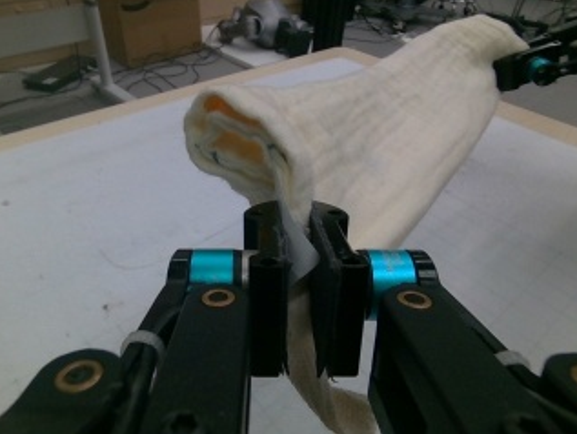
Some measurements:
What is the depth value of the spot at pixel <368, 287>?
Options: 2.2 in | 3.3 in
3.3 in
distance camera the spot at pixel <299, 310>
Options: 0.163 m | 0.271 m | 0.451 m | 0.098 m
0.098 m
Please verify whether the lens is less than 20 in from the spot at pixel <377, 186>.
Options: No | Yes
Yes
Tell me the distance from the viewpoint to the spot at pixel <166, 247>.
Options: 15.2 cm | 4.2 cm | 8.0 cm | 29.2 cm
29.2 cm
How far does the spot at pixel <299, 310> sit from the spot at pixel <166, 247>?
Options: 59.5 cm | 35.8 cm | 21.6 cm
21.6 cm
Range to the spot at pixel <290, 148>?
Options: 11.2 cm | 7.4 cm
11.2 cm
